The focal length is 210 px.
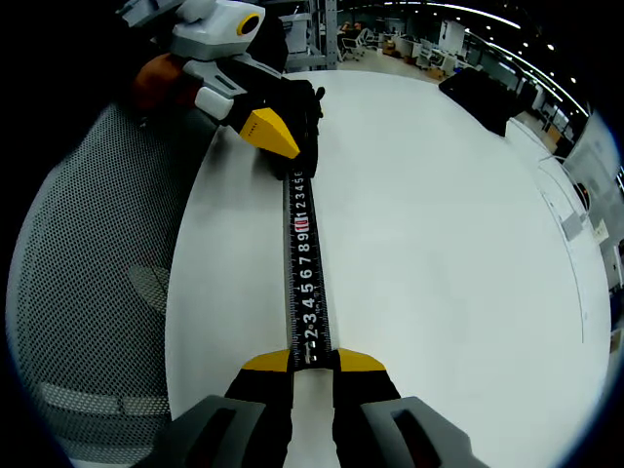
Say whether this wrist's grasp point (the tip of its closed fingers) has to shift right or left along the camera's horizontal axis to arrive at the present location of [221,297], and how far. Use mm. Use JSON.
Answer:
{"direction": "left", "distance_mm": 75}

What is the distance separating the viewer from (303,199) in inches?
6.28

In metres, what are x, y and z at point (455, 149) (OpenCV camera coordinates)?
(0.201, -0.137, 0.218)

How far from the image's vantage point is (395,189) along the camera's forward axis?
7.23 inches

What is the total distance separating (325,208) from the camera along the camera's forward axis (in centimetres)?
17.6

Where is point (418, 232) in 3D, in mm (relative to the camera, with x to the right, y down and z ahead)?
(91, -12, 163)

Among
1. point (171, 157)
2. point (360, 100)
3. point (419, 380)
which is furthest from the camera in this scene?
point (360, 100)

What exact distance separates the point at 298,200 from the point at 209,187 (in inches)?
4.35

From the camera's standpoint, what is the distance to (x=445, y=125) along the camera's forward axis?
9.76 inches

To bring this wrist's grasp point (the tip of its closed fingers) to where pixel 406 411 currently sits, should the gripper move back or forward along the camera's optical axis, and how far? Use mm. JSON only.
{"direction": "back", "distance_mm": 81}

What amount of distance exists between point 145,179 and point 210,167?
0.270ft

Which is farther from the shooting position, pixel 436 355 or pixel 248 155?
pixel 248 155

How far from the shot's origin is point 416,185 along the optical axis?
186 millimetres

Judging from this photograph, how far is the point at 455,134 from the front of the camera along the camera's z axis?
0.238 meters

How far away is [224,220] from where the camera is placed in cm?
17.5

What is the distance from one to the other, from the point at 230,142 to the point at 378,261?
0.748 feet

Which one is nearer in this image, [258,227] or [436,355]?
[436,355]

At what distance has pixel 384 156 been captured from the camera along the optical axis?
0.671 ft

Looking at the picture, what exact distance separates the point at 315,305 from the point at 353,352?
0.117ft

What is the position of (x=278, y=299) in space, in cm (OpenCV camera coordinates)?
(-2.6, 3.8, 14.4)

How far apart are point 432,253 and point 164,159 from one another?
0.311 meters

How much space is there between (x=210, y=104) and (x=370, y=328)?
21.2cm

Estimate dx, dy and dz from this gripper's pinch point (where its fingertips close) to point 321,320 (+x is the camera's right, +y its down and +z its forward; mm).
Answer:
(0, -19, -11)

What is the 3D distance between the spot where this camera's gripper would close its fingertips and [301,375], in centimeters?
2.9

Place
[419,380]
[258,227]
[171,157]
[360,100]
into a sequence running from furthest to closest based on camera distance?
1. [360,100]
2. [171,157]
3. [258,227]
4. [419,380]

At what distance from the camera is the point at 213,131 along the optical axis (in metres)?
0.273

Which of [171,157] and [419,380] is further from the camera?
[171,157]
